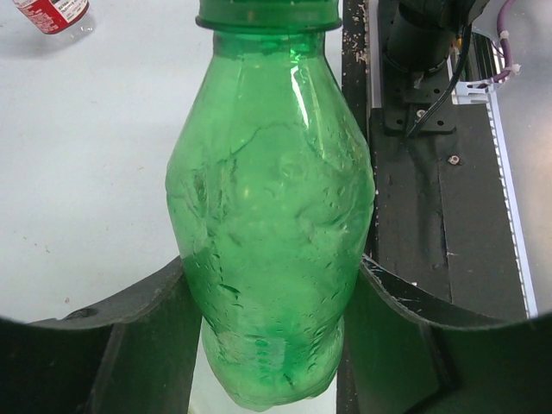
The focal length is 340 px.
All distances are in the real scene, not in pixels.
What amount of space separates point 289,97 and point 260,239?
1.33 inches

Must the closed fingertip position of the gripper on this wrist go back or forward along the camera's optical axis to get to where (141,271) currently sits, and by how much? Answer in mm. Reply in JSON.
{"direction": "forward", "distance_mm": 165}

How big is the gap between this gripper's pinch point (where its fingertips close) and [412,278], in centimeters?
19.2

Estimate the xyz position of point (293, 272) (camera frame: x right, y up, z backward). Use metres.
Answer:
(0.004, -0.017, -0.090)

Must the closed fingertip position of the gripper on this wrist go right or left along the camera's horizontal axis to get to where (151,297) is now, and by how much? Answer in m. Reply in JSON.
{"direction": "left", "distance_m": 0.032}

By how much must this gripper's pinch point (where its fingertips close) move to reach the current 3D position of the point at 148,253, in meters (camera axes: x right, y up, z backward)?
(-0.122, -0.024, -0.171)

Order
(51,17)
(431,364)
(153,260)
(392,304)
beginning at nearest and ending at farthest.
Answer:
(431,364) < (392,304) < (153,260) < (51,17)

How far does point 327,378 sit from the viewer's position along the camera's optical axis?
0.443ft

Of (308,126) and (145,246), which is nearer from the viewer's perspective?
(308,126)

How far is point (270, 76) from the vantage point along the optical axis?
0.073m

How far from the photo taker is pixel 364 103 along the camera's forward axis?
1.244ft

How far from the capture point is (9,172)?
367 millimetres

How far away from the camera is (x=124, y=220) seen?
336 millimetres

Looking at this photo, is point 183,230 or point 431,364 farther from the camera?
point 183,230

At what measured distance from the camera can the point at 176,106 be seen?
1.261 feet

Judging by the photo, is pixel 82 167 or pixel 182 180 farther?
pixel 82 167

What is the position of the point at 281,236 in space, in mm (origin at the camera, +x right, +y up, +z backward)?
(1, -7, -83)

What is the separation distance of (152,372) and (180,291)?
27mm

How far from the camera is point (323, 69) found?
0.079 metres

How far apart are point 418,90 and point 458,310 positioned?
334 mm

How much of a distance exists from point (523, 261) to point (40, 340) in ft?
1.145

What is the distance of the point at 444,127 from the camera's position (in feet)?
1.119

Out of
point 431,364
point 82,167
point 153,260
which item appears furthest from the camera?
point 82,167

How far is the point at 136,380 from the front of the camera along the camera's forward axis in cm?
7.3

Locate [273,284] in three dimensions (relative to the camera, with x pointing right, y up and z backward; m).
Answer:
(-0.001, -0.020, -0.091)

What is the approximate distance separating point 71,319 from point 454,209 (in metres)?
0.320
